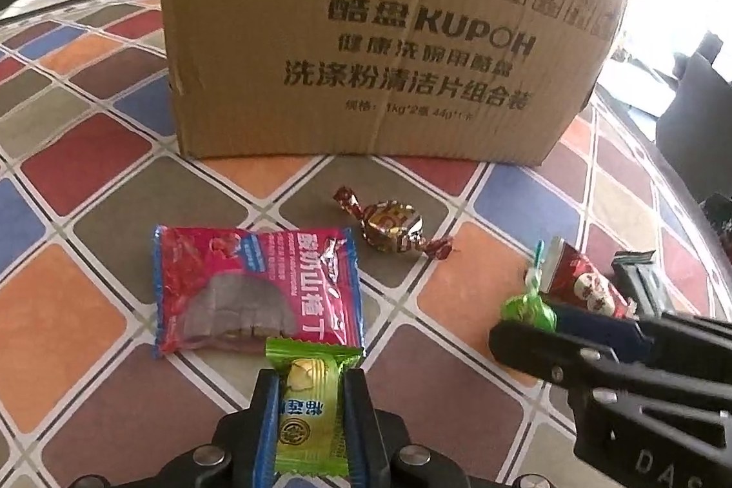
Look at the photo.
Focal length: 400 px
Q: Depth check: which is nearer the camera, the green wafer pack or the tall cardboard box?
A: The green wafer pack
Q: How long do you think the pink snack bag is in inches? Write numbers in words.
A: Three inches
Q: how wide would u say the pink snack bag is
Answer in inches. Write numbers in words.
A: Two inches
